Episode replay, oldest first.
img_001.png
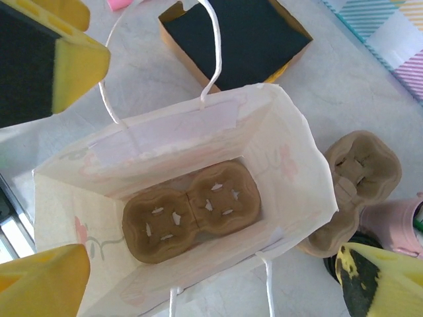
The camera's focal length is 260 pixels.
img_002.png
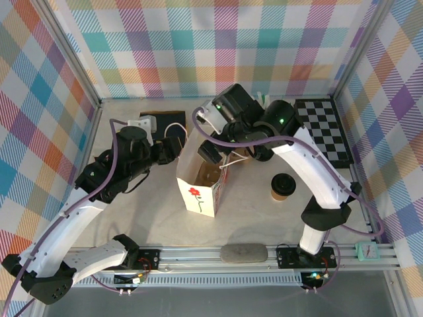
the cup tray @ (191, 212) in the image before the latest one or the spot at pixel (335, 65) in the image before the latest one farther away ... spot at pixel (335, 65) in the image before the latest one
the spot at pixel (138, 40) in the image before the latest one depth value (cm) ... 51.3
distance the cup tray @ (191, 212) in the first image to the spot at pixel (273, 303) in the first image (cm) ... 20.4
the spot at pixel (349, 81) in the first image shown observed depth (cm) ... 53.0
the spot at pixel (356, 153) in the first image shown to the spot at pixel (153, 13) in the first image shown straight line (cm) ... 47.2
